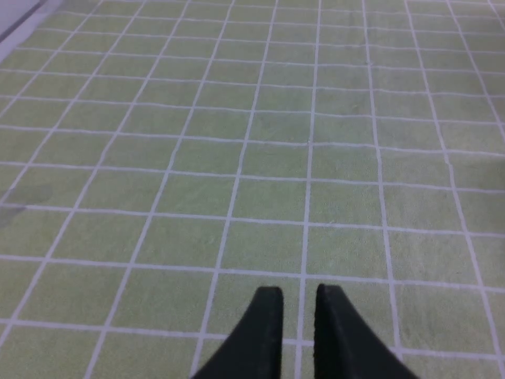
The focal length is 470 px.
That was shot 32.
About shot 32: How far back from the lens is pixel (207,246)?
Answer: 0.28m.
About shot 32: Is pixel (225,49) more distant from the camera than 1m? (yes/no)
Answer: No.
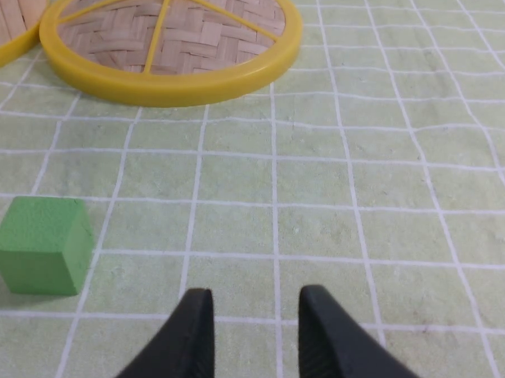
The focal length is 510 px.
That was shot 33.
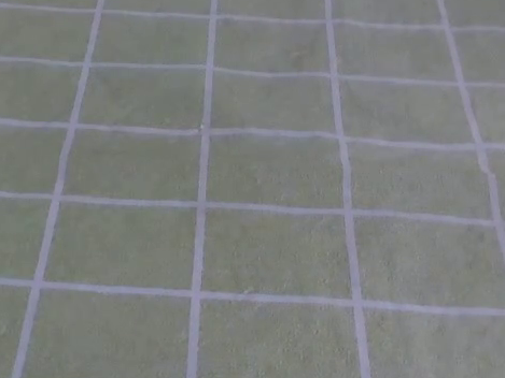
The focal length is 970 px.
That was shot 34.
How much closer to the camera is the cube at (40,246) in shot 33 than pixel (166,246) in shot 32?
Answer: 0.05m.
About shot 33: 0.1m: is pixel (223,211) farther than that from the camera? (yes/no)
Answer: Yes.
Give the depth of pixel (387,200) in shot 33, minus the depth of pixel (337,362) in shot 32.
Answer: 0.22m.
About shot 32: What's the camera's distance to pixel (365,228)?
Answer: 0.28m.
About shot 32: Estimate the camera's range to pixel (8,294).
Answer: 0.26m.
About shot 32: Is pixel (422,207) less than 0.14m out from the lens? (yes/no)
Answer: No.
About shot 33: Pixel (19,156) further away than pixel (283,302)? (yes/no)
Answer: Yes.
